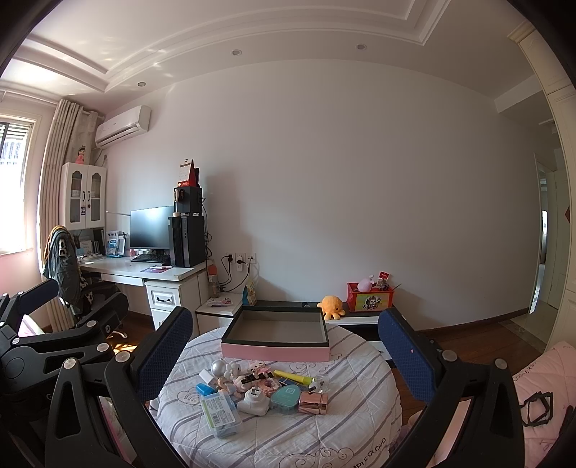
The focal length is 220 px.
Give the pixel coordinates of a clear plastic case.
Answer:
(221, 414)

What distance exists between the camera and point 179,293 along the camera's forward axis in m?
1.280

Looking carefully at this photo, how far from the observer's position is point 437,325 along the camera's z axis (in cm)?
164.6

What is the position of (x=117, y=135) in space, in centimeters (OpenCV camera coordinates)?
(-182.4, -122.2, 168.8)

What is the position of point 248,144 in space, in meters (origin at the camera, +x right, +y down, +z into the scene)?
(-0.295, -0.845, 1.687)

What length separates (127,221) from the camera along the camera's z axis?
6.240 feet

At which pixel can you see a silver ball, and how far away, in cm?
[218, 368], 43.9 cm

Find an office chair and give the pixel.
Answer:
(82, 298)

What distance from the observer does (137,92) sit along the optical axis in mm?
1645

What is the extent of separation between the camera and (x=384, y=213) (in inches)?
63.90

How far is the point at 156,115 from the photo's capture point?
1.751m

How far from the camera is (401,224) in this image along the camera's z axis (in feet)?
5.290

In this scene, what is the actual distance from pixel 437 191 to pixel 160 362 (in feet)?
6.858

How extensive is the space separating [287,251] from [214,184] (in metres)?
0.832

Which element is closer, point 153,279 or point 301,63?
point 153,279

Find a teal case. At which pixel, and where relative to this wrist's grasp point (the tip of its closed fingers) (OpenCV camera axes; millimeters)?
[286, 396], offset (3, 254, 232)

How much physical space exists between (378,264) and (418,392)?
1748 millimetres

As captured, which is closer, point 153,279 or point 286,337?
point 286,337

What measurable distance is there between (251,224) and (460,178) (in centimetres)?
196.2

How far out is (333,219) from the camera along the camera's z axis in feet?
5.487

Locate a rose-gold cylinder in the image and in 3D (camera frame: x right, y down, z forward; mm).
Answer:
(314, 401), at (56, 284, 334)

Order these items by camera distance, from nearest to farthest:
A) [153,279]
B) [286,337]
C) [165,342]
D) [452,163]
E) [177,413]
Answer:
[165,342] → [177,413] → [286,337] → [153,279] → [452,163]

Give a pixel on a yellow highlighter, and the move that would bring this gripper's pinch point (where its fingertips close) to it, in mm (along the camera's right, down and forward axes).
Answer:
(293, 377), offset (21, 255, 306)
